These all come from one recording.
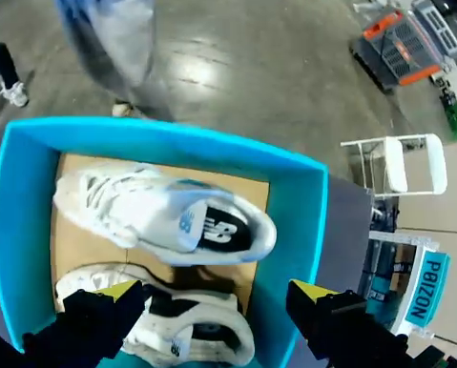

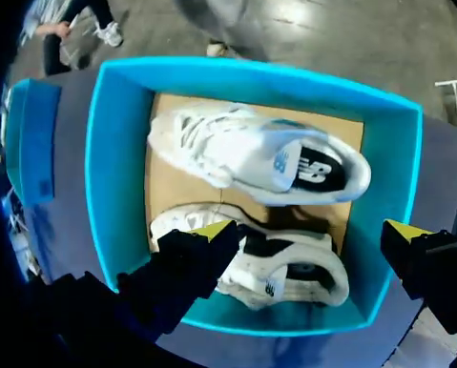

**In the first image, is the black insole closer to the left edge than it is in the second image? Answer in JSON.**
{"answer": "yes"}

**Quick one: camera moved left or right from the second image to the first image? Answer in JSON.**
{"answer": "right"}

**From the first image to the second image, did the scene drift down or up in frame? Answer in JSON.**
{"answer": "up"}

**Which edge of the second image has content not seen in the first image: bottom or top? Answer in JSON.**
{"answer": "bottom"}

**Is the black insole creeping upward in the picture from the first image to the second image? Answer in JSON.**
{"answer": "yes"}

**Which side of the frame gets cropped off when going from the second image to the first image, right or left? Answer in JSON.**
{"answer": "left"}

